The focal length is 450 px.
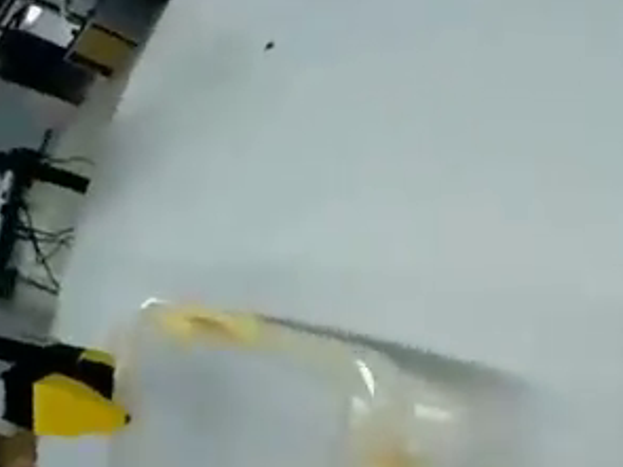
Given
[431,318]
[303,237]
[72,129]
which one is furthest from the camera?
[72,129]

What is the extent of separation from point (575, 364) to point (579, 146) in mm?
90

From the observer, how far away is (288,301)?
0.25 meters

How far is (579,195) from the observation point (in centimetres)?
15.4

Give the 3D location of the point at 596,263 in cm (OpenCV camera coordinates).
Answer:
(10.4, 0.5, 14.1)

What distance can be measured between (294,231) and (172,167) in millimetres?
234

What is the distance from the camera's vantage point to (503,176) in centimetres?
18.1

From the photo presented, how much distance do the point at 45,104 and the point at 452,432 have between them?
6103 mm

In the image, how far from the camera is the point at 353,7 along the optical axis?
1.033 ft

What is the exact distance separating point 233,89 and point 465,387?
1.120 feet

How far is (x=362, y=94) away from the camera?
0.27 m

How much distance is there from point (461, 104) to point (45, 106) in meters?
6.03

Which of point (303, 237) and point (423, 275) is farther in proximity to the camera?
point (303, 237)

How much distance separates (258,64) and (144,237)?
20.4 cm

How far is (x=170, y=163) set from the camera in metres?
0.45

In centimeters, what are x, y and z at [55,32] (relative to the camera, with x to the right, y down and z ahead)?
(-316.8, -275.4, 461.4)

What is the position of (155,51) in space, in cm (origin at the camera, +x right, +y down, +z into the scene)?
(-27.7, -34.3, 73.2)

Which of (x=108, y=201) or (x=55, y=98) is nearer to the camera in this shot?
(x=108, y=201)

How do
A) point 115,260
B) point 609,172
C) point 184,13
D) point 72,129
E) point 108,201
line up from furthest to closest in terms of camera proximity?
1. point 72,129
2. point 184,13
3. point 108,201
4. point 115,260
5. point 609,172

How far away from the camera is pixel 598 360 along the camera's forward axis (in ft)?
0.42

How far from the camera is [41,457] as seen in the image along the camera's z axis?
0.58 metres

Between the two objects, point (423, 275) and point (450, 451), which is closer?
point (450, 451)

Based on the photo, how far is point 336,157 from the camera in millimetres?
263
